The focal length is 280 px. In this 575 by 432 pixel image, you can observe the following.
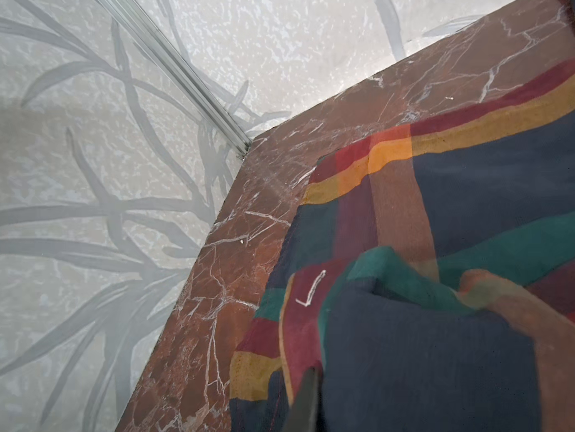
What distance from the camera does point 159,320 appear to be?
0.491 metres

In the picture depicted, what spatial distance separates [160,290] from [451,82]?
0.529 metres

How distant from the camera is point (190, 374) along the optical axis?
0.318 m

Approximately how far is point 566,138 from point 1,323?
597 mm

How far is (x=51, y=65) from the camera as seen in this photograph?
0.467 metres

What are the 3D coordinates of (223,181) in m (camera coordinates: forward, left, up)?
(0.659, 0.136, 0.071)

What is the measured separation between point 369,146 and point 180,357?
32.6cm

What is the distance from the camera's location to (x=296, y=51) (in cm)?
53.0

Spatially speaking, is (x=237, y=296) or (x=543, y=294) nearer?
(x=543, y=294)

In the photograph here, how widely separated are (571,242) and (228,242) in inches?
15.43

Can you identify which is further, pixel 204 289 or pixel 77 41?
pixel 77 41

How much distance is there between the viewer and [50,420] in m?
0.375

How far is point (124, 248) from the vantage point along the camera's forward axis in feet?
1.574

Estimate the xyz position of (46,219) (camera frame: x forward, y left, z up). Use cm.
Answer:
(42.0, 31.3, -0.6)

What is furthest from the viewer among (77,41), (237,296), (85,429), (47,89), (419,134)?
(77,41)

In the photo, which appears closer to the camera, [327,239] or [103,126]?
[327,239]

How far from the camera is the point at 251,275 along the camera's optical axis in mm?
357

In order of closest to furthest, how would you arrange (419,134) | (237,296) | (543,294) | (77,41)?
(543,294)
(419,134)
(237,296)
(77,41)

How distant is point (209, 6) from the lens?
0.522 m

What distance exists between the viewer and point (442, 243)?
0.214 metres

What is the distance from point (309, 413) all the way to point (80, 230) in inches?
18.77

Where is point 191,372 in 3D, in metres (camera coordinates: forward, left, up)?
(0.321, 0.102, -0.161)

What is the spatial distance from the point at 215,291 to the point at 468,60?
436 mm
